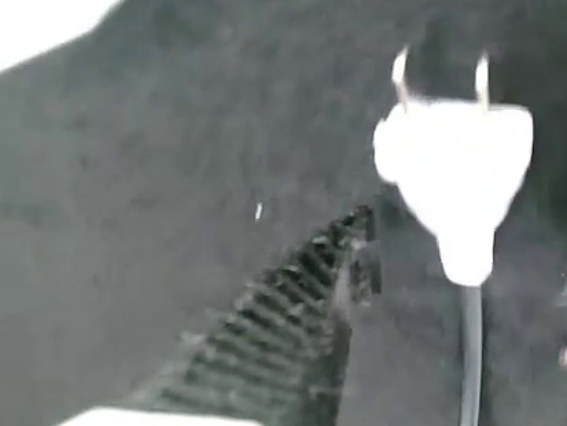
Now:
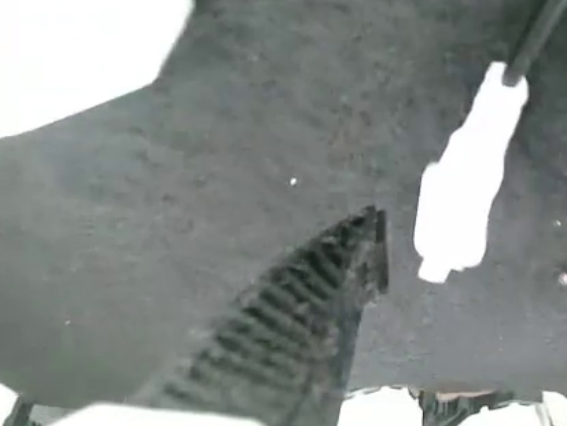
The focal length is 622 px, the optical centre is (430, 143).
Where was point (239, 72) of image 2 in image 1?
[205, 54]
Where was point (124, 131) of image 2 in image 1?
[60, 129]
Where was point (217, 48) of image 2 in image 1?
[181, 21]
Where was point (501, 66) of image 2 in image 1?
moved
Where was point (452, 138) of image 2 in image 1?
moved
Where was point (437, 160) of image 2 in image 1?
moved
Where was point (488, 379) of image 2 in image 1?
out of view
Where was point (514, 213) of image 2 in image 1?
[515, 265]
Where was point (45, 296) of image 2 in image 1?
out of view
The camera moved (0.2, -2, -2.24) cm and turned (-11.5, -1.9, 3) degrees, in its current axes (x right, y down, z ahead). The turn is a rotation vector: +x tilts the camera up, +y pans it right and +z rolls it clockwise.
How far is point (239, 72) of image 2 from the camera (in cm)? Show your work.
Match in image 1: (205, 54)
Lens distortion: small
Without the rotation = (205, 54) rotated by (11.5, 1.9, -3) degrees = (210, -65)
Shift in y = -65 - 72 = -137 px
Pixels from centre = -65 - 143 = -208 px
Depth = (focal length · move down - pixels from centre · move ahead) / shift = (622 · (-2) - (-208) · (-2.24)) / (-137) = (-1244 - 465.92) / (-137) = -1709.92 / (-137) = 12.5 cm
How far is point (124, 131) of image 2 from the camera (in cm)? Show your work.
Match in image 1: (60, 129)
Lens distortion: small
Without the rotation = (60, 129) rotated by (11.5, 1.9, -3) degrees = (76, 23)
Shift in y = 23 - 131 = -108 px
Pixels from centre = 23 - 143 = -120 px
Depth = (focal length · move down - pixels from centre · move ahead) / shift = (622 · (-2) - (-120) · (-2.24)) / (-108) = (-1244 - 268.8) / (-108) = -1512.8 / (-108) = 14.0 cm
